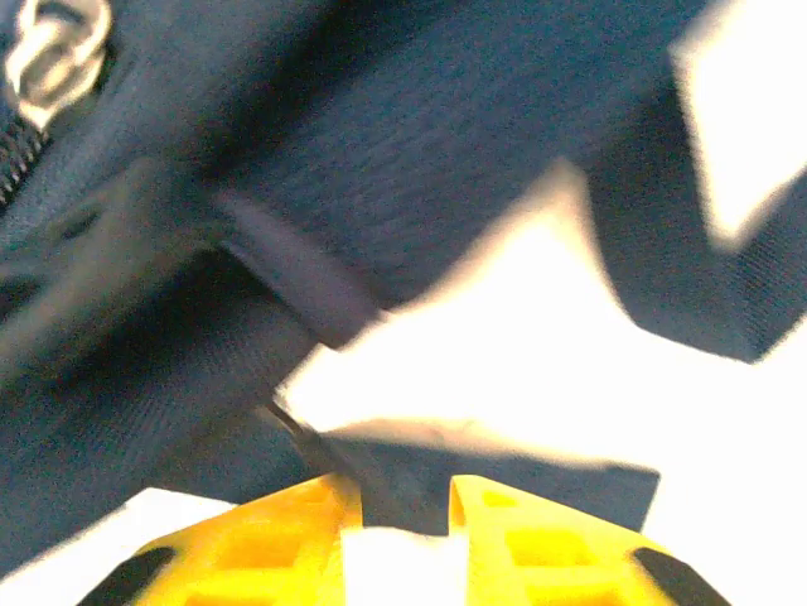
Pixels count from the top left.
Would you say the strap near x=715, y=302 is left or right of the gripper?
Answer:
right
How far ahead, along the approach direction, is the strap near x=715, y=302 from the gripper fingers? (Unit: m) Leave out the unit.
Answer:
0.045
